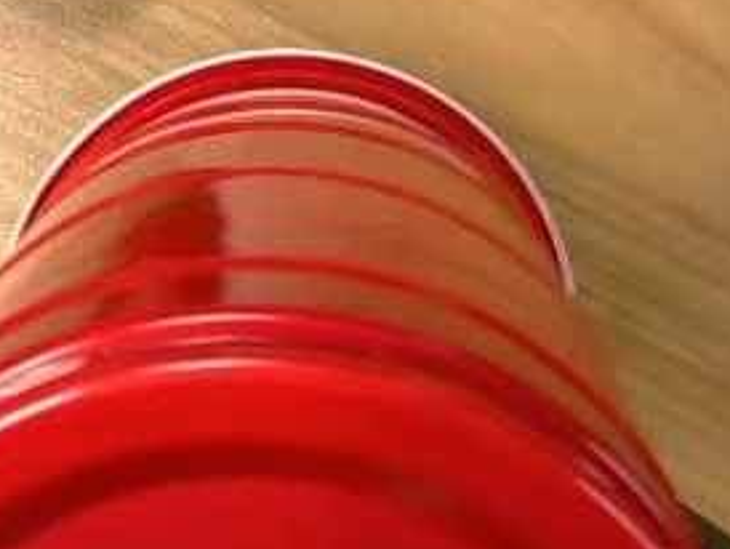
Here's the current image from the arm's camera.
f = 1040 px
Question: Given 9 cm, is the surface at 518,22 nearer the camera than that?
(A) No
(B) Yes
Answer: (A)

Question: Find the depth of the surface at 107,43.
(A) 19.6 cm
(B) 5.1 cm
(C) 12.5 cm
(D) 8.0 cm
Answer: (A)

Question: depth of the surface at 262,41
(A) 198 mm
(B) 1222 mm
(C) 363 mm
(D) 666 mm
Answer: (A)

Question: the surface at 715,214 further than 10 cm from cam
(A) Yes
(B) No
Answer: (A)

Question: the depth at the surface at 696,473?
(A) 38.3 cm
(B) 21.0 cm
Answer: (B)

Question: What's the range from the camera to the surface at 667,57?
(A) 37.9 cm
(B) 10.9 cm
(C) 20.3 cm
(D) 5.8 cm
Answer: (C)

